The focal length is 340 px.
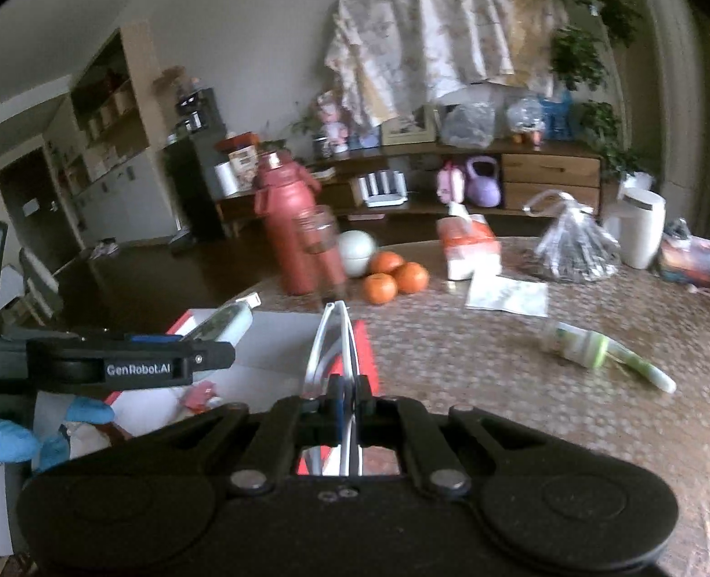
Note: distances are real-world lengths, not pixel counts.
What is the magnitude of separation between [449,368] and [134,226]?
148.98 inches

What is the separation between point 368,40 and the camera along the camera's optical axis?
153.6cm

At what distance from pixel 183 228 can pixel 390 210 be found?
1990 mm

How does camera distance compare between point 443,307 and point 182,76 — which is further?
point 182,76

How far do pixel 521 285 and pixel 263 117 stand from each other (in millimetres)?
2292

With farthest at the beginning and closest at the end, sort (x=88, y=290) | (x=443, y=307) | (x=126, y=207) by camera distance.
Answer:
(x=126, y=207) > (x=88, y=290) > (x=443, y=307)

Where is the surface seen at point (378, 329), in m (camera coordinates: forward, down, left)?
(0.505, 0.061, -0.035)

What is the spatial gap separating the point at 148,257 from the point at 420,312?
315.9cm

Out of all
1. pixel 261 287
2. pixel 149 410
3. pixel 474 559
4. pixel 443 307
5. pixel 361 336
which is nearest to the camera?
pixel 474 559

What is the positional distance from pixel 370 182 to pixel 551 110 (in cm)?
114.1

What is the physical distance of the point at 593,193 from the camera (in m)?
1.276

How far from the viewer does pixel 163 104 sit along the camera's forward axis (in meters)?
2.305

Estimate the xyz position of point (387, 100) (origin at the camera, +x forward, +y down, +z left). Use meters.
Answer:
(1.716, -1.074, -0.188)

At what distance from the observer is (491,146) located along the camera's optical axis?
147.2 centimetres

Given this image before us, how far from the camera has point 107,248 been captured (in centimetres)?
348.9

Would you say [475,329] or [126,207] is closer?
[475,329]

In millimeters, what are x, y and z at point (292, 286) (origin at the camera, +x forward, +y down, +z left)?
(627, -5, 117)

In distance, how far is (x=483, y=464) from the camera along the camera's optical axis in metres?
0.062

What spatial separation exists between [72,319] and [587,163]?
148.17 inches

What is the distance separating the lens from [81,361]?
0.361 ft

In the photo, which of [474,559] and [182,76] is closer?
[474,559]

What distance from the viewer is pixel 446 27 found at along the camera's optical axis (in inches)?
52.48

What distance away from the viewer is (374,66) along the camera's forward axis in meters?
1.618
